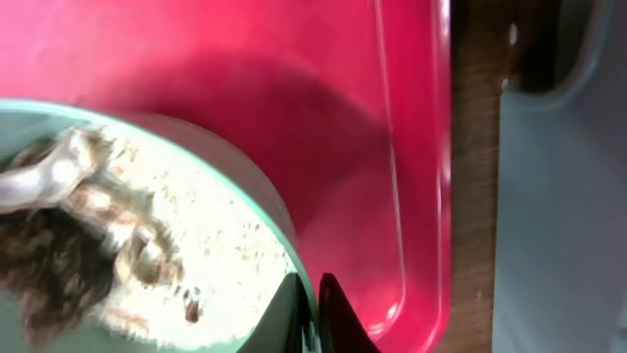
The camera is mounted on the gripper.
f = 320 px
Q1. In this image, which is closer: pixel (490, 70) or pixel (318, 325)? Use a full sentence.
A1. Between pixel (490, 70) and pixel (318, 325), the one that comes first in depth is pixel (318, 325).

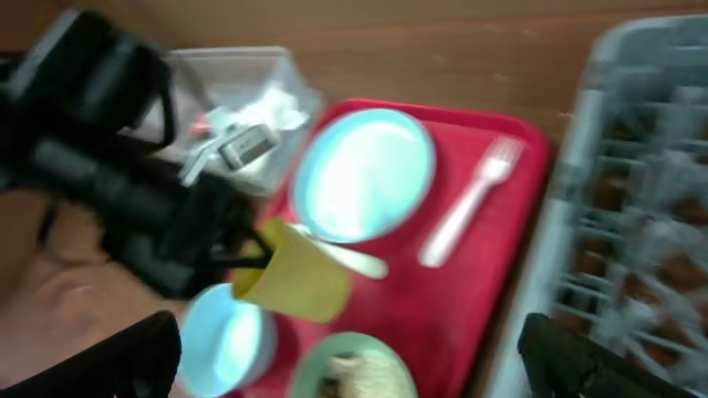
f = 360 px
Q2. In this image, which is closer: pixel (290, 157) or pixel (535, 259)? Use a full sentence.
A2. Between pixel (290, 157) and pixel (535, 259), the one that comes first in depth is pixel (535, 259).

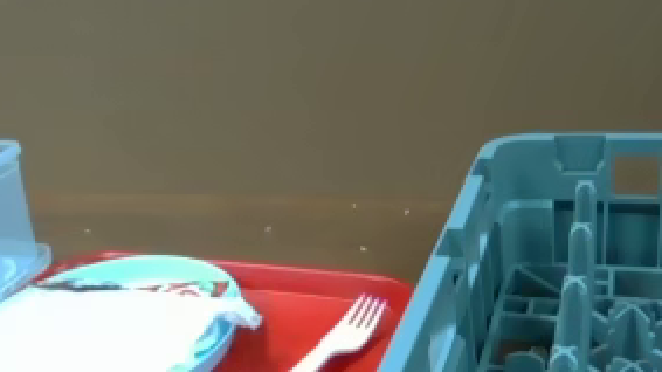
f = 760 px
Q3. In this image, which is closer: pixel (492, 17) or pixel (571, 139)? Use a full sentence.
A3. Between pixel (492, 17) and pixel (571, 139), the one that comes first in depth is pixel (571, 139).

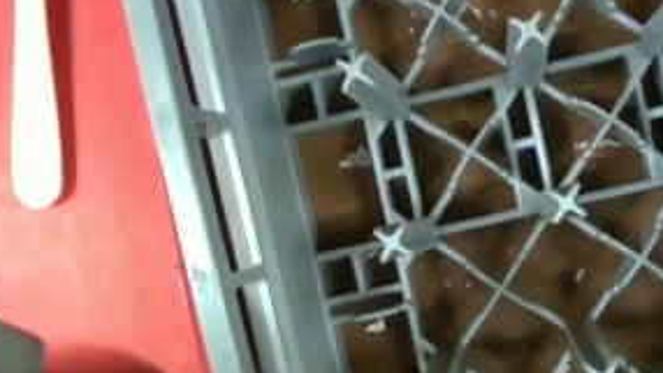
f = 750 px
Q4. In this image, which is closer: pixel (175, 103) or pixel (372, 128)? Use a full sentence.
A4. Between pixel (175, 103) and pixel (372, 128), the one that comes first in depth is pixel (175, 103).

